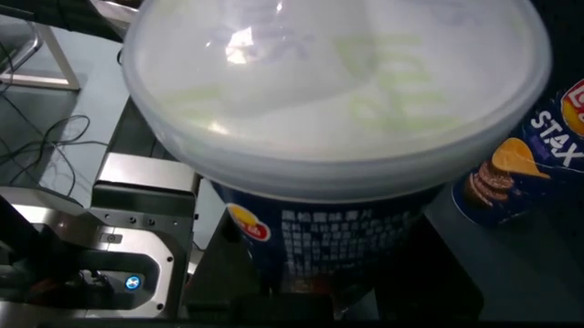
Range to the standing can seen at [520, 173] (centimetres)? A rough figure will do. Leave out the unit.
27

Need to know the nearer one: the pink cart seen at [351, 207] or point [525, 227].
pink cart not found

